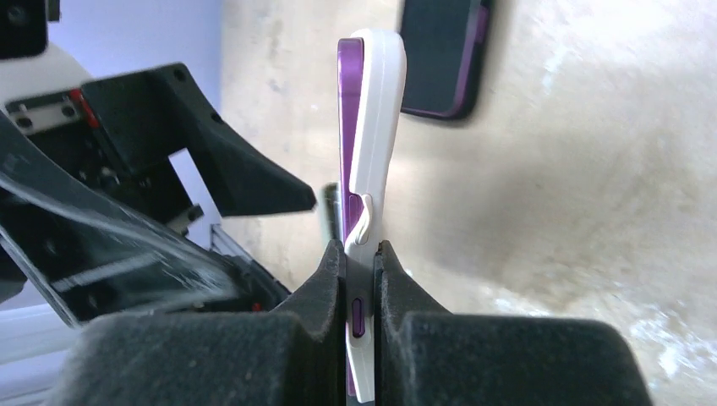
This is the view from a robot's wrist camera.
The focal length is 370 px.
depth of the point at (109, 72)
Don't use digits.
six hundred thirty-seven millimetres
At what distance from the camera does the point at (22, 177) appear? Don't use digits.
one hundred thirty-seven millimetres
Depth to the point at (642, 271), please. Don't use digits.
one hundred fifty-two millimetres
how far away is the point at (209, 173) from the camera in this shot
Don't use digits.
two hundred twenty-one millimetres
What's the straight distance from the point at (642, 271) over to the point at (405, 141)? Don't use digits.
one hundred sixty-six millimetres
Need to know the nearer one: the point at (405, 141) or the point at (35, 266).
the point at (35, 266)
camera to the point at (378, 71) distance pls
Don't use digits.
one hundred two millimetres
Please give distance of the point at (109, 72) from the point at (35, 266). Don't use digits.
six hundred thirty-eight millimetres
